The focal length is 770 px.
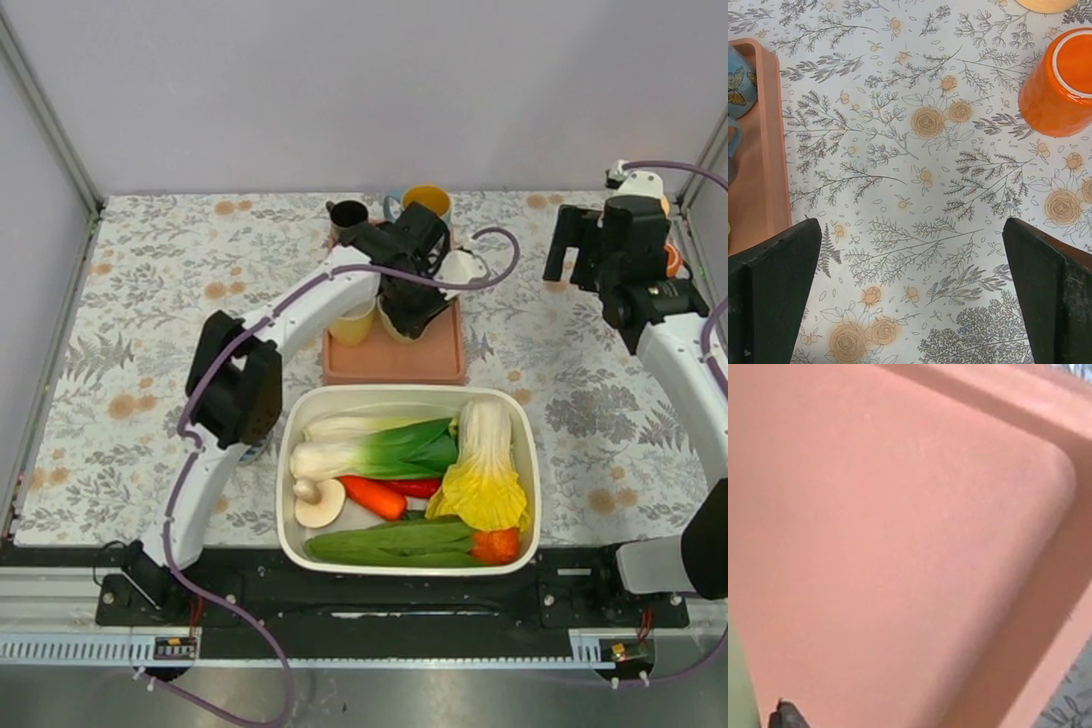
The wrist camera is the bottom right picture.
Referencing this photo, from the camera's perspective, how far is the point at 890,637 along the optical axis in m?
0.198

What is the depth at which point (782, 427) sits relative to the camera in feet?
0.583

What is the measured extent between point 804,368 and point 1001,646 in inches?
3.24

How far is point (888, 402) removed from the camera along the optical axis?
0.180 metres

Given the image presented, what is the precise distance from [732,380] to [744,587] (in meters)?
0.049

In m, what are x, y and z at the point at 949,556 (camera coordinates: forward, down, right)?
(0.194, 0.003, 0.009)

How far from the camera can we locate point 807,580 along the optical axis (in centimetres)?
19.0

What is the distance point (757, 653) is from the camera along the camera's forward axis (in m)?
0.193

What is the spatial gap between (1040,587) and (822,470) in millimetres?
59

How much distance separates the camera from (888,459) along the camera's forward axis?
0.604ft

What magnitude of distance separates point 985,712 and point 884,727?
0.029 m

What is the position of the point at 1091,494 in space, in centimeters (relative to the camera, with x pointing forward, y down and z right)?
(18.7, -1.1, 3.9)

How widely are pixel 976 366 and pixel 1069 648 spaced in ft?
0.217

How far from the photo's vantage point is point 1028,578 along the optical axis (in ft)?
0.648

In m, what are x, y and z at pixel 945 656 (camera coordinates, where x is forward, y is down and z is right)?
(0.202, 0.029, 0.008)

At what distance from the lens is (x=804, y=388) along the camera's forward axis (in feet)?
0.576

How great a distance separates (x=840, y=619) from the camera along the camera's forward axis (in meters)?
0.194

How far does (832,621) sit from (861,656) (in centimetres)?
1.3
